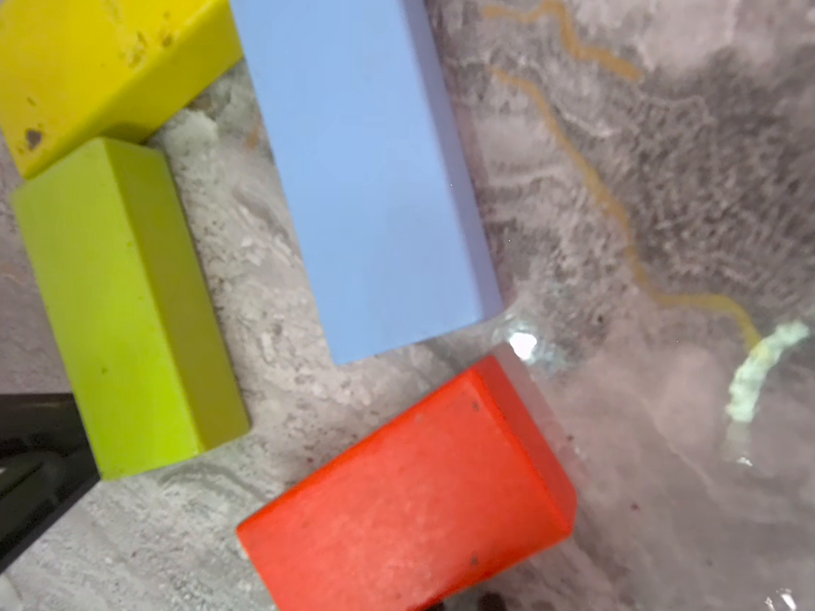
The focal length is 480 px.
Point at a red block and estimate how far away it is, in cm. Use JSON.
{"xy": [447, 497], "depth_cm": 8.0}
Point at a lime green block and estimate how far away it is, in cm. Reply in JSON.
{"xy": [99, 214], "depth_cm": 9.4}
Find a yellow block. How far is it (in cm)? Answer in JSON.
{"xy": [109, 36], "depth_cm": 8.7}
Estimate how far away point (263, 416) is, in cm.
10.8
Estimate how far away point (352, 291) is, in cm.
8.0
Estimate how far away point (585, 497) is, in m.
0.089
